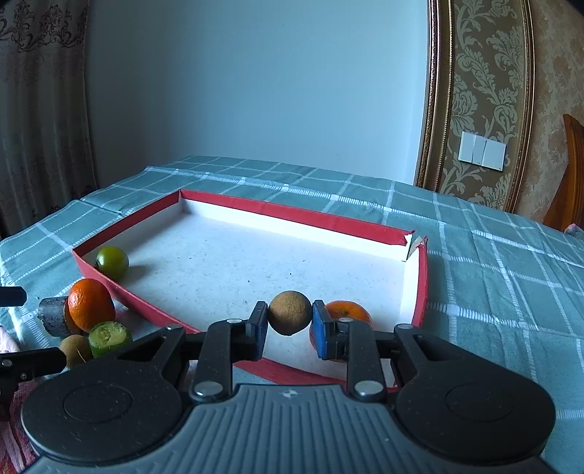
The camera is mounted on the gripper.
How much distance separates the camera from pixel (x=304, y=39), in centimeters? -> Close to 64.4 centimeters.
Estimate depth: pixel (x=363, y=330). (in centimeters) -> Somewhere near 8.6 centimeters.
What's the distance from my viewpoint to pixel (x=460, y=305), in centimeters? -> 22.2 centimeters.
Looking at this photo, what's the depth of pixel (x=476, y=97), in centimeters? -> 56.8 centimeters from the camera.
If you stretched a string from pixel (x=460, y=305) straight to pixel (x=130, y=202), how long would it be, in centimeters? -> Close to 50.3 centimeters.
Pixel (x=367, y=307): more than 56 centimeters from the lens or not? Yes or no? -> No
